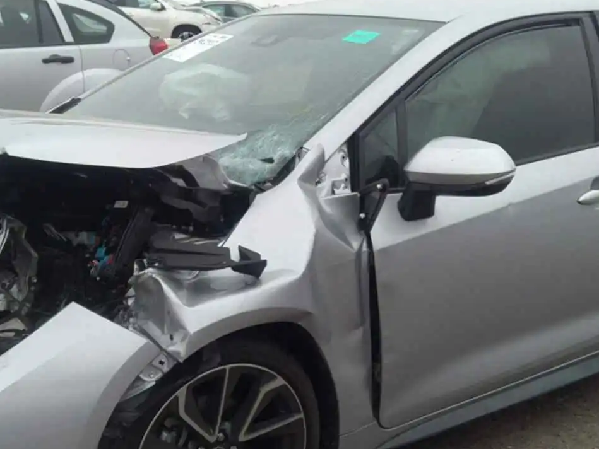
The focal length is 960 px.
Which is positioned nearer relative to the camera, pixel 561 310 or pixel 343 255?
pixel 343 255

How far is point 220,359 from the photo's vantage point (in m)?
2.53

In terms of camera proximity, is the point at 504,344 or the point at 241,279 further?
the point at 504,344

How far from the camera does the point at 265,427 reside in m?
2.69

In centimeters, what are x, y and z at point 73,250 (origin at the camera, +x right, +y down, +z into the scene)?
(-65, 7, 277)

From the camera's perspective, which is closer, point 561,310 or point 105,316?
point 105,316

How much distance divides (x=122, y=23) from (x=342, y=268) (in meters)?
5.78

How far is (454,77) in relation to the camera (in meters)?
3.19

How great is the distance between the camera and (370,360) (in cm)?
288

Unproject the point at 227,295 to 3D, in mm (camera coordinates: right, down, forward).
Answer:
(-189, 187, 2520)

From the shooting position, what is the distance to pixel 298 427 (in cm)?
275

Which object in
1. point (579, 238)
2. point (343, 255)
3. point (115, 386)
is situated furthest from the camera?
point (579, 238)

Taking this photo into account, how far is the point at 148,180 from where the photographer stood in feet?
8.65

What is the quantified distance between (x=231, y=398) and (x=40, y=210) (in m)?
0.79

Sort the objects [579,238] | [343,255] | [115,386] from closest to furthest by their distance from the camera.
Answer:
[115,386] → [343,255] → [579,238]

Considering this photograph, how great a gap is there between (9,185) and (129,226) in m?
0.38

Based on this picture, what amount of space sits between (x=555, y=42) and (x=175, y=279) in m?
1.81

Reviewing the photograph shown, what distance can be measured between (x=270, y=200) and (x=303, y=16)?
1253 millimetres

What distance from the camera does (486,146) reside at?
2.79m

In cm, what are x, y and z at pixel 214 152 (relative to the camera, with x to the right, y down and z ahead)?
(-24, -20, 275)

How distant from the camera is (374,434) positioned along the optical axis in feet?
9.72

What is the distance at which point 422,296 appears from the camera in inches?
115

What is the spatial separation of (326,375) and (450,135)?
2.93 feet
